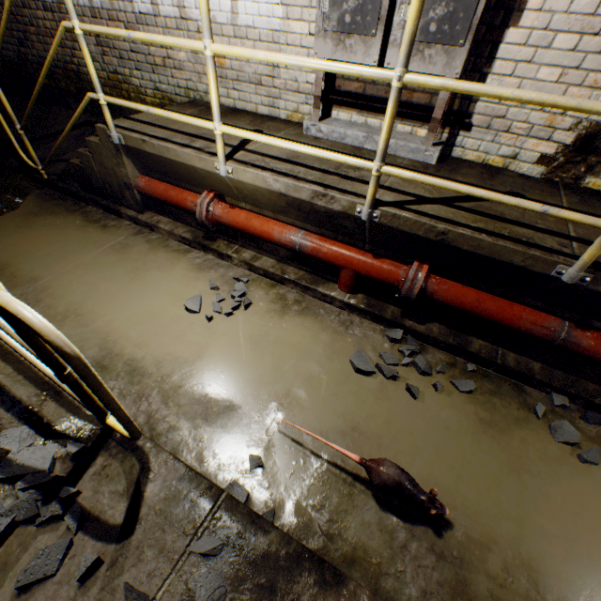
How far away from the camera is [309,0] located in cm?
265

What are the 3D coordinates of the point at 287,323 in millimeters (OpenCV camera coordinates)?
(-108, 197, 2570)

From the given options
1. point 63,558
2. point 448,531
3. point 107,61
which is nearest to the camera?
point 63,558

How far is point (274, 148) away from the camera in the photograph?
2729 mm

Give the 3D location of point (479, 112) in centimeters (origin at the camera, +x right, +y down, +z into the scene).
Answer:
(153, -161, 257)

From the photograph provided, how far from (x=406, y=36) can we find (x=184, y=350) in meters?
2.33

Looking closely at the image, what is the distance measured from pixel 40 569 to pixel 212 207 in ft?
8.43

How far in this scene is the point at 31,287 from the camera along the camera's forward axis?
268cm

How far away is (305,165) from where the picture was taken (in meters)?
2.49

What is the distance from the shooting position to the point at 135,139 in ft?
9.04

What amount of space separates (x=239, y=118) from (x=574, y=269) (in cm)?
331

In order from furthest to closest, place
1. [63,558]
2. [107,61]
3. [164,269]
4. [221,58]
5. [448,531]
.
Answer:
1. [107,61]
2. [221,58]
3. [164,269]
4. [448,531]
5. [63,558]

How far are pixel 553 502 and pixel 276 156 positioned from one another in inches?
121

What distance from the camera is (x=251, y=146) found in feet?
8.94

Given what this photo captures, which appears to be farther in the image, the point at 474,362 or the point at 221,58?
the point at 221,58

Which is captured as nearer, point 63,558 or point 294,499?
point 63,558

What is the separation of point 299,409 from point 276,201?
65.7 inches

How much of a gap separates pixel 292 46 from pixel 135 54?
89.8 inches

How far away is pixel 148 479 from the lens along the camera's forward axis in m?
1.58

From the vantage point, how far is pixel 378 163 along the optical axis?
1839mm

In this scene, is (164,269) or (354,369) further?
(164,269)

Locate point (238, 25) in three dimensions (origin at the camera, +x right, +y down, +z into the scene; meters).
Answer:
(-0.63, -2.78, 3.04)

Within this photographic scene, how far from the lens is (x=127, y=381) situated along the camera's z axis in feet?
6.89
